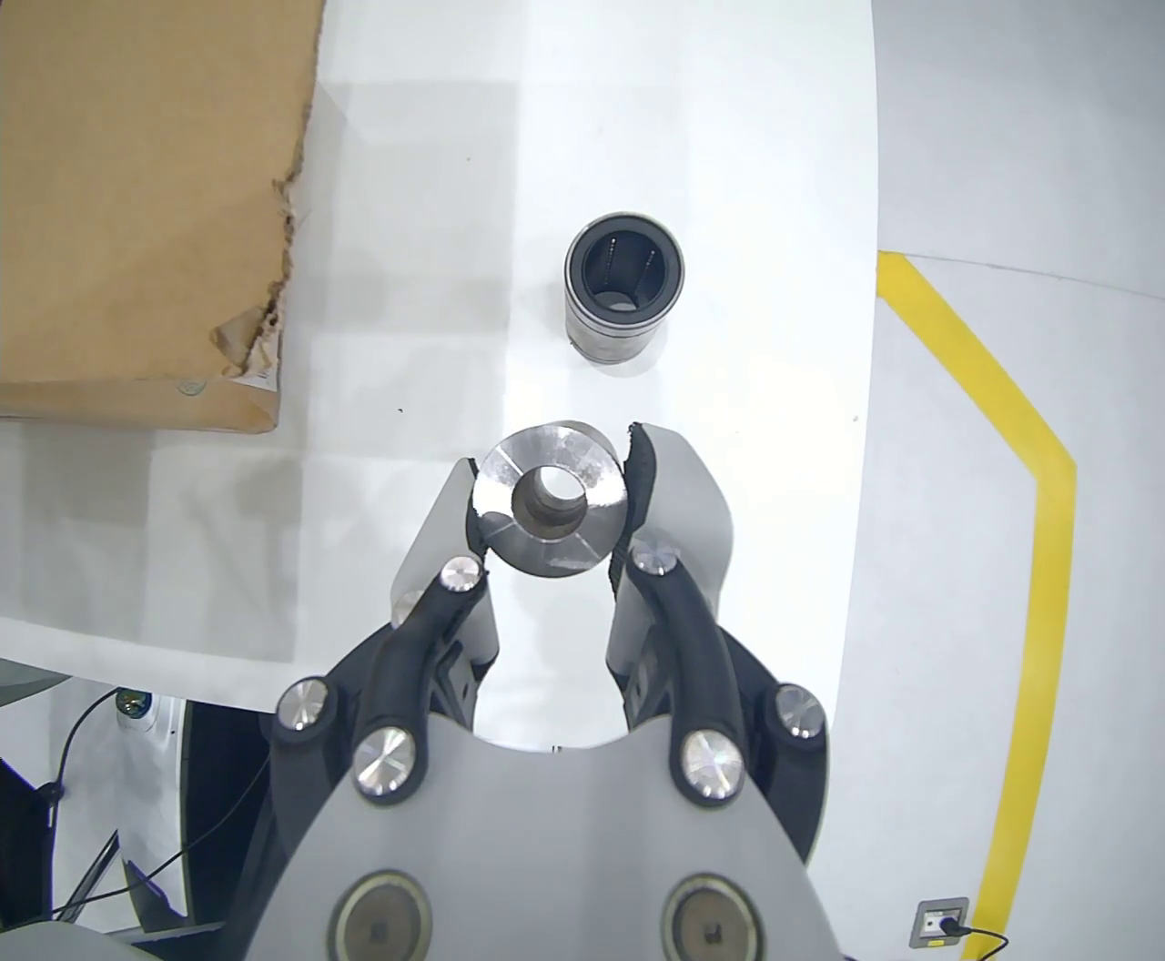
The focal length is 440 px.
Depth of the cardboard box near (x=151, y=125) from the viewer in cm? Format: JSON
Answer:
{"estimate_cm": 9.3}
Depth of the silver metal cylinder near (x=548, y=531) from the viewer in cm? Format: JSON
Answer:
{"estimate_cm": 10.4}
Depth of the larger black-lined bearing near (x=624, y=265) from the viewer in cm? Format: JSON
Answer:
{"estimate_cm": 21.3}
Measure the width of the silver metal cylinder near (x=548, y=531) from the image. Answer in cm. Format: JSON
Answer:
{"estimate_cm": 3.6}
Judging from the image, how far is the silver metal cylinder near (x=548, y=531) from the cardboard box near (x=151, y=125) in cm? Format: JSON
Answer:
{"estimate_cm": 13.5}
